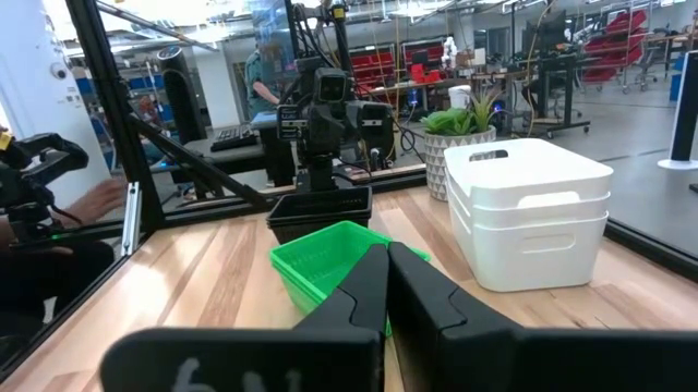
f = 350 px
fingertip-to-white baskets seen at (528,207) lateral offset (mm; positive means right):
+165
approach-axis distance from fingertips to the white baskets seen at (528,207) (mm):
232
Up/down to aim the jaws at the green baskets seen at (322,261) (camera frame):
down
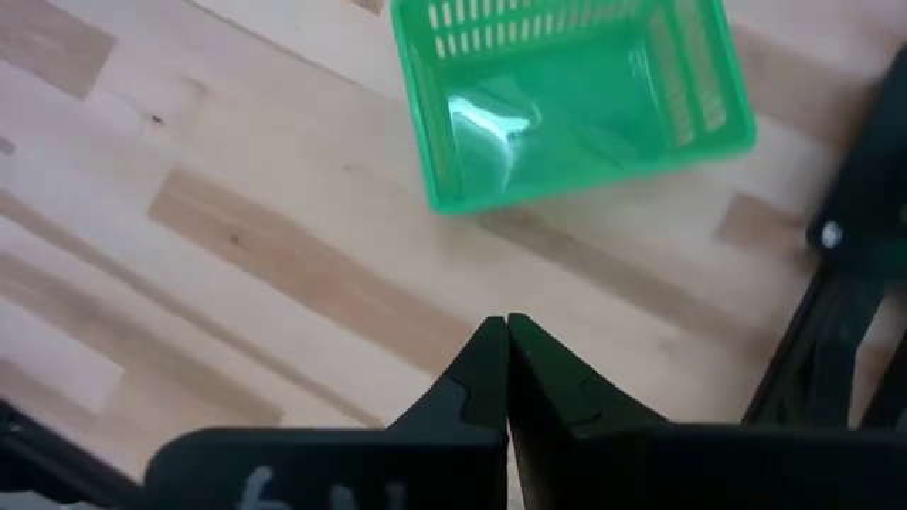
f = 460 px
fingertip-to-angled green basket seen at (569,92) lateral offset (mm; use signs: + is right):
+54
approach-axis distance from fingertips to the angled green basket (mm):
190
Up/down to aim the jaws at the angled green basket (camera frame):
up
